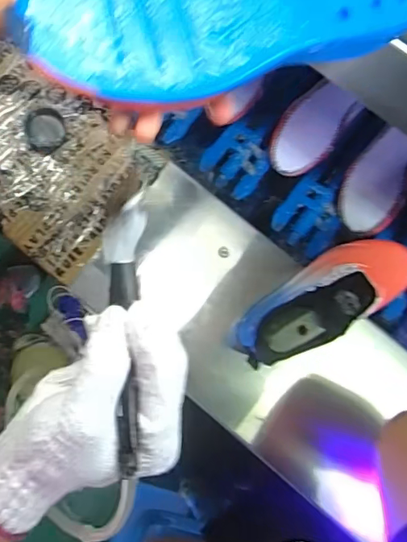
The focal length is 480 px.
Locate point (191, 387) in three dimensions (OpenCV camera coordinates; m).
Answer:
(-0.022, 0.144, 0.670)

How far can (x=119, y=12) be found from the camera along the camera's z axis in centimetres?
25.2

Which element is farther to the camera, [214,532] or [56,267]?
[214,532]

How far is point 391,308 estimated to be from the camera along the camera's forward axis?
0.781 metres

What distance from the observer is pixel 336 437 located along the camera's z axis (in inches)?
26.94

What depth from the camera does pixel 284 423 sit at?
2.269ft

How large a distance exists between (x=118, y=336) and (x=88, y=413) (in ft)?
0.137

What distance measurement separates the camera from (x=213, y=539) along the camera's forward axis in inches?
39.88

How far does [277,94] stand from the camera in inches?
28.20

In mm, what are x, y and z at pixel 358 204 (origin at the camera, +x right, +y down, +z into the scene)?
(223, -106, 736)

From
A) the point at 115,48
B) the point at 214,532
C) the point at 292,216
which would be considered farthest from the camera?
the point at 214,532

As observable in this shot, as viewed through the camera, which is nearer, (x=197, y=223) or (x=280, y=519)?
(x=197, y=223)

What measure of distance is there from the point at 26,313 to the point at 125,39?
0.667m

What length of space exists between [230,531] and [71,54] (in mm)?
982

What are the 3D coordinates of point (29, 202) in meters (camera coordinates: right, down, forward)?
(-0.247, -0.098, 0.640)

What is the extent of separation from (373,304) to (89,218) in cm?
39.1

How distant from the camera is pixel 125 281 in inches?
11.14

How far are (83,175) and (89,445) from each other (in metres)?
0.465

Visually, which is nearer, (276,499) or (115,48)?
(115,48)

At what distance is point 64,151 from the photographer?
25.73 inches

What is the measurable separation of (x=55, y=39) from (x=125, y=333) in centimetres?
16.8

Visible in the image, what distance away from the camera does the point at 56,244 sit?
2.113ft

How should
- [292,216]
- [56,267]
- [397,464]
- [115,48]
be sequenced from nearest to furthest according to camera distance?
[115,48]
[397,464]
[56,267]
[292,216]
